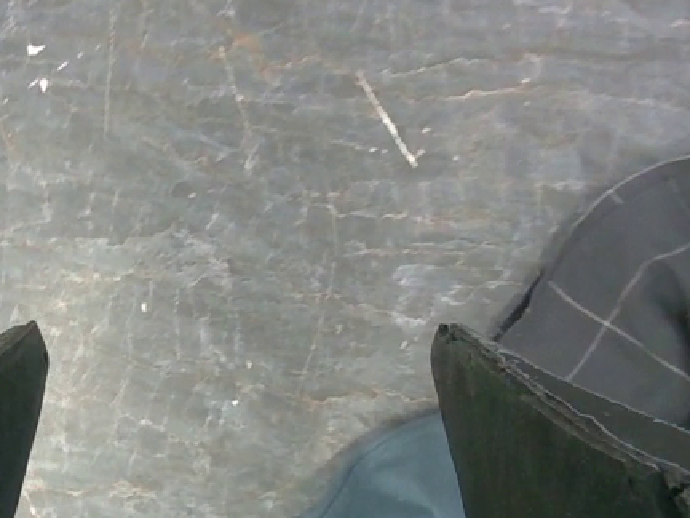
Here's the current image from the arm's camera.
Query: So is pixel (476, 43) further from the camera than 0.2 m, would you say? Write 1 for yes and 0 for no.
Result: 1
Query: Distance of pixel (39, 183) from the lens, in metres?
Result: 0.414 m.
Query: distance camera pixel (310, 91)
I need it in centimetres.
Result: 43.6 cm.
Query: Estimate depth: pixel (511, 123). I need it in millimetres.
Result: 444 mm.
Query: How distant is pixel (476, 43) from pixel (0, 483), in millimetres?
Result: 402 mm.
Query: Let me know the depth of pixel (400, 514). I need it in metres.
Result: 0.375 m.
